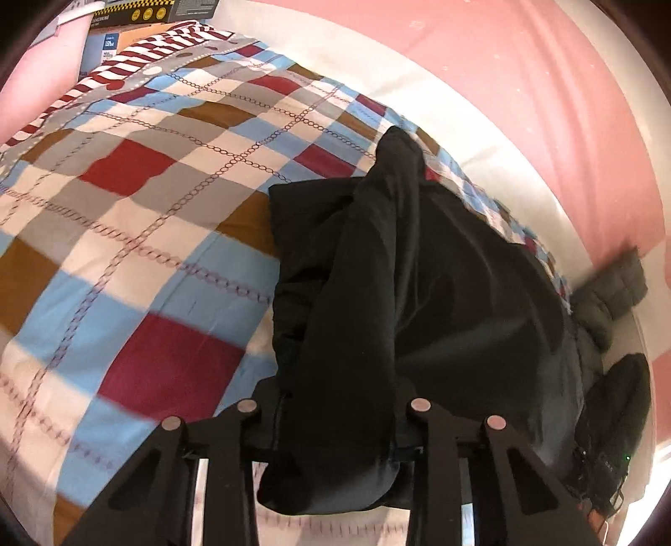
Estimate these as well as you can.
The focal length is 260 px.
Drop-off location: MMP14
Q1. Camera-to-point <259, 262> range?
A1. ~7.7 in

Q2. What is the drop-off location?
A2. MMP14

Q3. Distance of point <315, 508> from the lens?
A3. ~2.6 in

Q4. Roughly how far is point <259, 262> from point <139, 198> in the actual scene?
A4. ~4.8 in

Q5. Checking: how far is the checked bedspread at pixel <147, 202> from my camera right now?
A5. ~6.4 in

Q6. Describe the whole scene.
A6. Dark gripper jaws at the bottom of the view are at a piece of black fabric lying over a bedspread checked in blue, red, brown, grey and white. Behind it is a pink and white surface, with boxes at the top left. More dark equipment is visible on the right.

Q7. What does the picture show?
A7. It shows a wide-angle view of black cloth at a gripper's jaws, over a bed cover with a checked pattern.

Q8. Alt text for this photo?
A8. Black fabric held by a gripper above a colourful checked bedspread.

